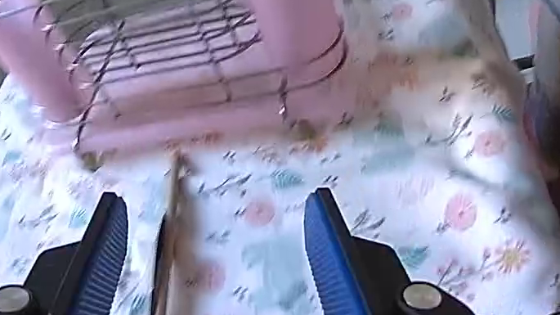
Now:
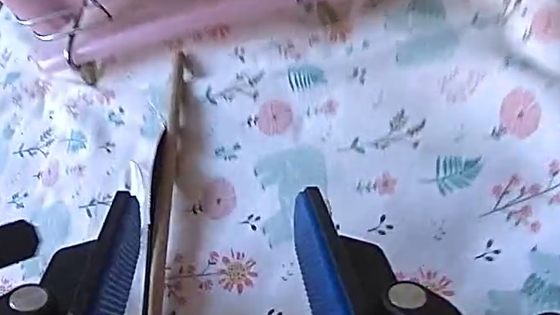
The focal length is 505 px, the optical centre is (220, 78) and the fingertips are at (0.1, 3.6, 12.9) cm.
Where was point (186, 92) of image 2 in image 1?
[182, 186]
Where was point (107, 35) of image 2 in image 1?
[111, 130]
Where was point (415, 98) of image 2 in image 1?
[377, 200]
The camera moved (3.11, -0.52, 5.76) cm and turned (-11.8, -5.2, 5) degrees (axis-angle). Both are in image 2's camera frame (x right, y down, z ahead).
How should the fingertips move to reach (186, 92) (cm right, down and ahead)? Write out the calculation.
Match in image 1: (182, 186)
Lens distortion: small
With the camera's turn undone = (182, 186) rotated by (11.8, 5.2, -5) degrees = (233, 81)
Disparity in x = 233 - 186 = 47 px
Pixels from centre = 233 - 220 = 13 px
Depth = (focal length * move right - pixels from centre * move ahead) / disparity = (505 * 3.11 - 13 * 5.76) / 47 = (1570.55 - 74.88) / 47 = 1495.67 / 47 = 31.8 cm
Right of the camera = (x - centre x) * depth / focal length = (186 - 220) * 31.8 / 505 = -2.1 cm
Down from the camera = (y - centre y) * depth / focal length = (92 - 78) * 31.8 / 505 = 0.9 cm
From the fingertips = (right, down, depth) - fingertips = (-2.1, 0.9, 31.8) - (0.1, 3.6, 12.9) = (-2.2, -2.7, 18.9) cm
Is that point where the fingertips would close? no
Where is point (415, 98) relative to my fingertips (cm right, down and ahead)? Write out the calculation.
Match in image 1: (377, 200)
Lens distortion: too large to triangulate
Depth ~ 24.1 cm
Right of the camera ~ 9.8 cm
Down from the camera ~ 1.0 cm
From the fingertips = (right, down, depth) - fingertips = (9.8, 1.0, 24.1) - (0.1, 3.6, 12.9) = (9.7, -2.6, 11.2) cm
Is that point where the fingertips would close? no
